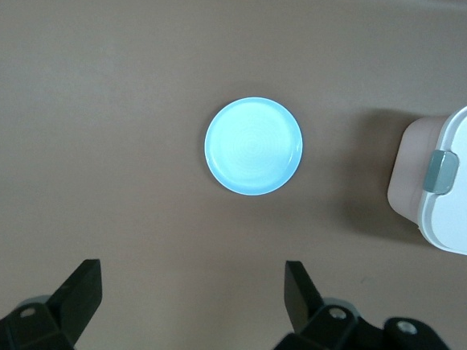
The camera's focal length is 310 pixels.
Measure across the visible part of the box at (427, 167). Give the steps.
True size ~ 21.1 cm
Opposite edges: (427, 118), (427, 239)
Apparent size = 239 - 118 = 121 px
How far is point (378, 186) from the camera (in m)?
0.62
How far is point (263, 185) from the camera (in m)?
0.61
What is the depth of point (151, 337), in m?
0.65
